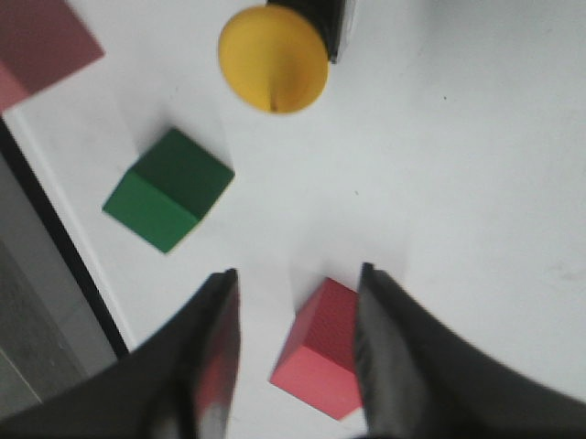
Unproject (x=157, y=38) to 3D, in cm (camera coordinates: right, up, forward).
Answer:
(-7.1, 8.3, 23.5)

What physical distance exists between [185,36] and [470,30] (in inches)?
5.31

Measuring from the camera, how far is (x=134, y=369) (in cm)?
7.4

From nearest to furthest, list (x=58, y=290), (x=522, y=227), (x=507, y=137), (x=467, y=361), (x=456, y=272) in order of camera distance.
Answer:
(x=467, y=361)
(x=507, y=137)
(x=522, y=227)
(x=456, y=272)
(x=58, y=290)

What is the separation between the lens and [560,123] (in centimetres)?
19.6

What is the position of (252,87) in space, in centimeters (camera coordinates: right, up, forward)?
(-1.4, 3.7, 14.8)

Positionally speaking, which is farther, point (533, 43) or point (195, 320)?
point (533, 43)

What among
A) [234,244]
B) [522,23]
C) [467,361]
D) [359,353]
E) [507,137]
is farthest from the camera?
[234,244]

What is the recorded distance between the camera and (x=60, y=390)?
1.284 ft

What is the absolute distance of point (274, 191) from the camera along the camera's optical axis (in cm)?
27.6

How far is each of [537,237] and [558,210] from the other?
0.065 ft

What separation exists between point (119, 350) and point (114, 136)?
0.280 metres

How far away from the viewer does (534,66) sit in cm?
18.5

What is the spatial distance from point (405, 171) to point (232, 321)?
6.02 inches

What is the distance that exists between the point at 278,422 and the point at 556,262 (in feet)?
1.143

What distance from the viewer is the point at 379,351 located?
10.0 cm

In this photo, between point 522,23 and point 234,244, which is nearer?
point 522,23

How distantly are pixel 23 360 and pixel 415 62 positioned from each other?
354 millimetres

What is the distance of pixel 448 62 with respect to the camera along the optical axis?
0.195m

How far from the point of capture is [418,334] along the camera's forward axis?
85 mm

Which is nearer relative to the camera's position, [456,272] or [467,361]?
[467,361]

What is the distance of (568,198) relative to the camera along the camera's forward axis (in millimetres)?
216

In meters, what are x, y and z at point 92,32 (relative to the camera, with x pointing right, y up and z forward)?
(-0.109, 0.090, 0.245)
